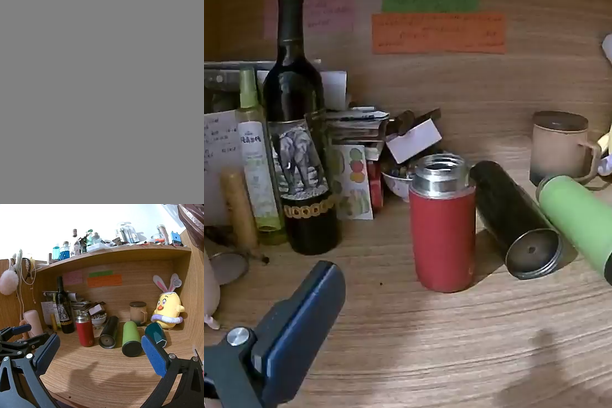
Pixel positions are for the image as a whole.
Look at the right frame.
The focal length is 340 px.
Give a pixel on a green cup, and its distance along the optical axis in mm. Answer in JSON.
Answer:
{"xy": [589, 227], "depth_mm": 319}

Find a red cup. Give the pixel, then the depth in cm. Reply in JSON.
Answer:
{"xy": [442, 226], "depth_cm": 29.5}

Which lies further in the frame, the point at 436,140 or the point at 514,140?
the point at 514,140

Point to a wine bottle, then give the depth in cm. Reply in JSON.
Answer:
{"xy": [298, 136], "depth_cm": 33.6}

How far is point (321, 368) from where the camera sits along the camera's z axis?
256mm

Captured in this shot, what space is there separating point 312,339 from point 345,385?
0.20 meters

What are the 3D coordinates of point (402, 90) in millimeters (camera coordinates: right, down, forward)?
(-13, -176, 512)

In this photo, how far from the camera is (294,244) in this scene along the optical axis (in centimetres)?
40.0

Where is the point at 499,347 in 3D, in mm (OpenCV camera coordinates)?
(71, 123, 262)

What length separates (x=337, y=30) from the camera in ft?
1.52

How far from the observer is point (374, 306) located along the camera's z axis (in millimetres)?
323

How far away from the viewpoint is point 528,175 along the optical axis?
0.55 m

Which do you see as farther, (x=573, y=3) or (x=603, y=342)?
(x=573, y=3)

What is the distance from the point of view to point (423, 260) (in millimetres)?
320

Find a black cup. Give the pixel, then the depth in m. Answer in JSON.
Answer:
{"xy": [514, 217], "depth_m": 0.343}

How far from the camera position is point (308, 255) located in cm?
40.4

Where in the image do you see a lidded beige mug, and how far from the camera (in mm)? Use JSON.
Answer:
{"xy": [559, 147], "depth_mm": 464}

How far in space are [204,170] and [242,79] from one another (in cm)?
12.5

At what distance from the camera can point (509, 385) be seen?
0.23 metres

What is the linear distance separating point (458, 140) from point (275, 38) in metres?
0.35

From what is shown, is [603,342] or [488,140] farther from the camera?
[488,140]

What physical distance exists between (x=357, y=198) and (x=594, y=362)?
0.35 m
